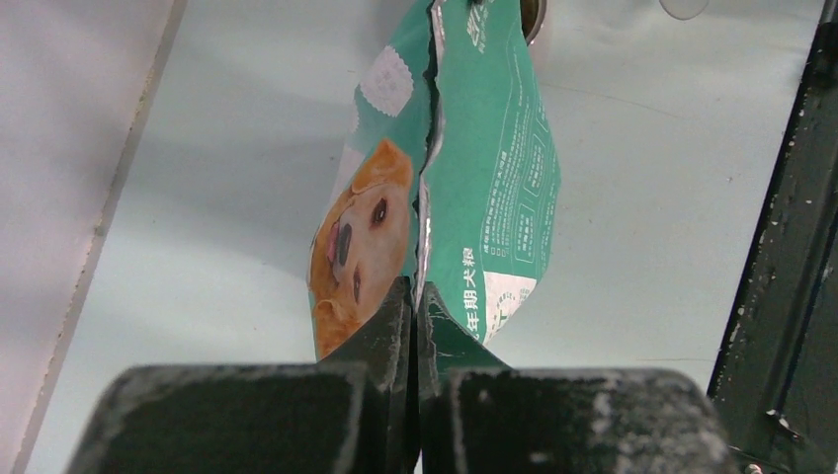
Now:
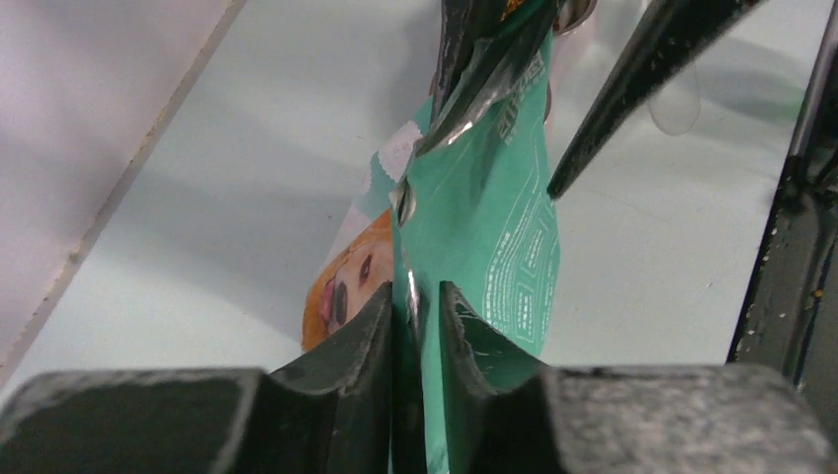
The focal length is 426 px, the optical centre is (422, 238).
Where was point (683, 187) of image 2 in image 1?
[698, 77]
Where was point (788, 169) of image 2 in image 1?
[819, 39]
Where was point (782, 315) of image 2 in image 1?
[808, 202]
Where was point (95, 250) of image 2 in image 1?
[115, 221]
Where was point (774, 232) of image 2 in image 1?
[802, 113]
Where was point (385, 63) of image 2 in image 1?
out of view
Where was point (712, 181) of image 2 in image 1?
[731, 66]
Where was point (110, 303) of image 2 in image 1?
[140, 269]
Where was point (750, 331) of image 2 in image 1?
[774, 221]
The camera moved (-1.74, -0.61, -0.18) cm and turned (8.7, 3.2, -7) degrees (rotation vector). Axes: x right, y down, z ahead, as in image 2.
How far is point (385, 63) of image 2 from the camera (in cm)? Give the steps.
In image 1: out of view, so can't triangulate
Depth ≈ 53.9 cm
